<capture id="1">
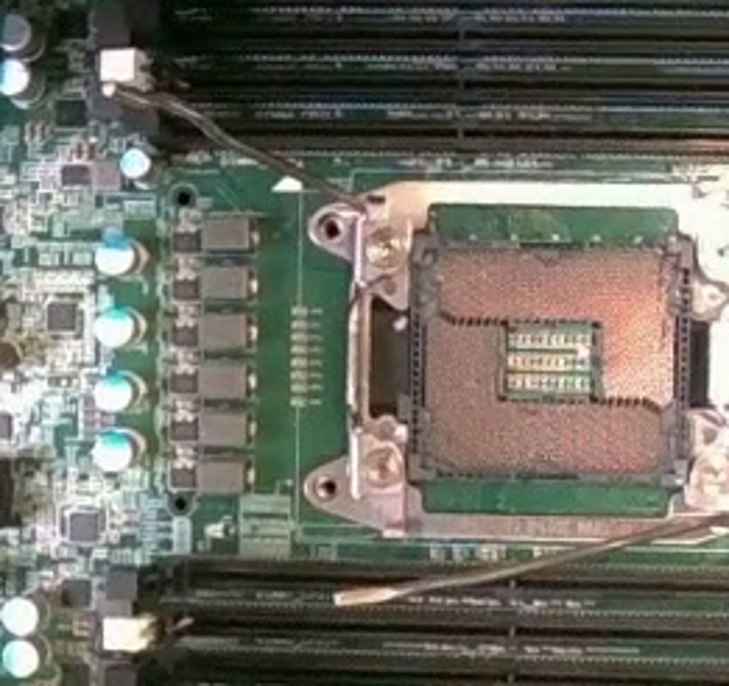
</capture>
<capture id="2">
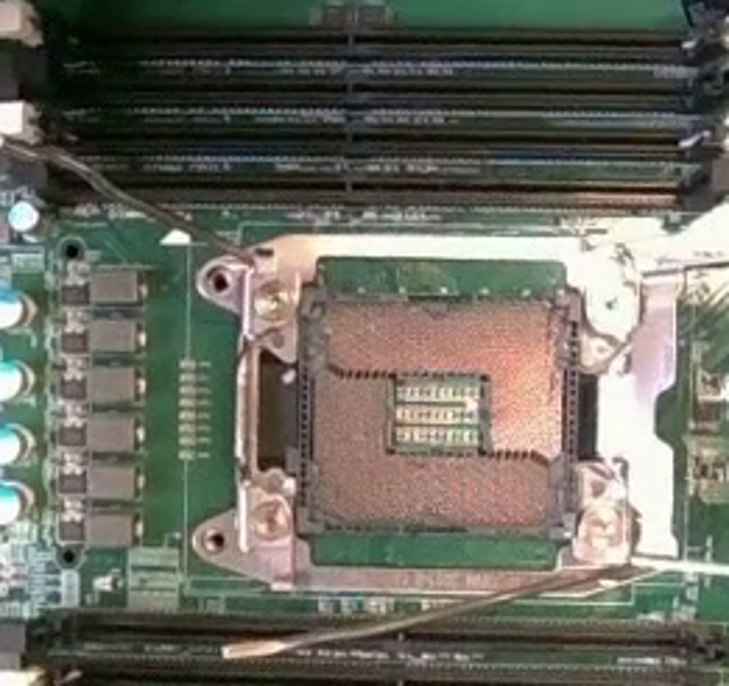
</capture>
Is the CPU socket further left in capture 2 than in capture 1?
Yes
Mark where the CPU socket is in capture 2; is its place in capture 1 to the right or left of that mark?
Right
